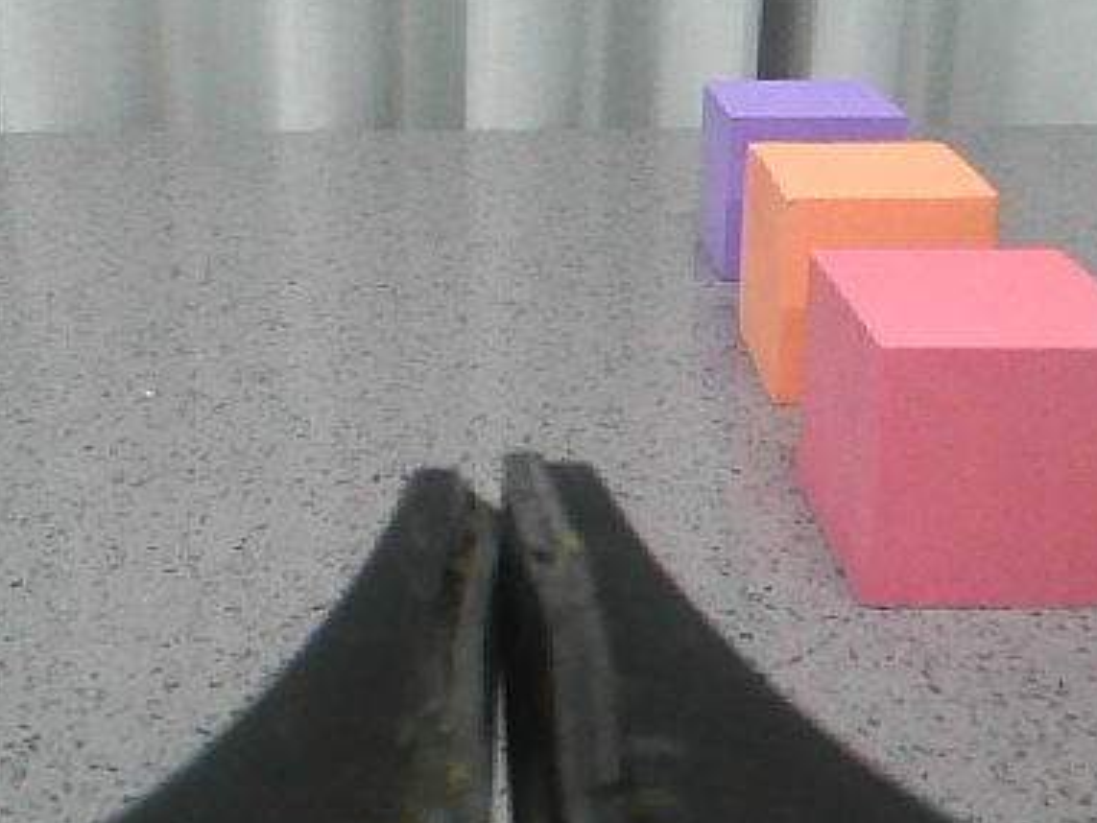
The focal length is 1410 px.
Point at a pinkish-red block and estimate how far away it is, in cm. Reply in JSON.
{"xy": [989, 395], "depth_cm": 28.5}
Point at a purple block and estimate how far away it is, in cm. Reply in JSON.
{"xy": [744, 113], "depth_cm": 48.1}
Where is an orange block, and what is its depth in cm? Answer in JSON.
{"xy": [905, 194], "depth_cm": 38.0}
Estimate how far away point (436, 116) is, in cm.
73.8
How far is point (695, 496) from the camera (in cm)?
34.4
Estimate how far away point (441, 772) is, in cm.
7.3
